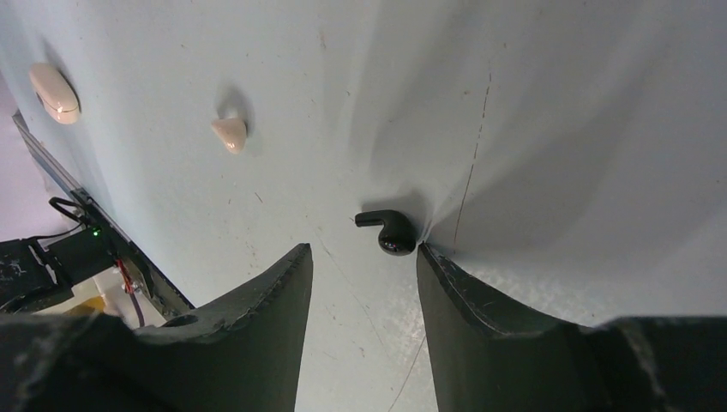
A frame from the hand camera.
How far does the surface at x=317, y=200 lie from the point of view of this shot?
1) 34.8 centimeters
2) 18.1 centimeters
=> 2
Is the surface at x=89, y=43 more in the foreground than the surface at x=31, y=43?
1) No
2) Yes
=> 2
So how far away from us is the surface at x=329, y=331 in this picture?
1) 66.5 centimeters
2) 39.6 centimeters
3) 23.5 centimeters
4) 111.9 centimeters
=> 3
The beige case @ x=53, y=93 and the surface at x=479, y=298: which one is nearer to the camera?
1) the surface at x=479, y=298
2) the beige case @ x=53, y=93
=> 1
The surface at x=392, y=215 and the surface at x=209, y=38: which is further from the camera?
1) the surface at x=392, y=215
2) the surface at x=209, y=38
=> 2
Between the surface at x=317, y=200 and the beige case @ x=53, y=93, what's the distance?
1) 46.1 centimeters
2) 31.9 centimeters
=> 2
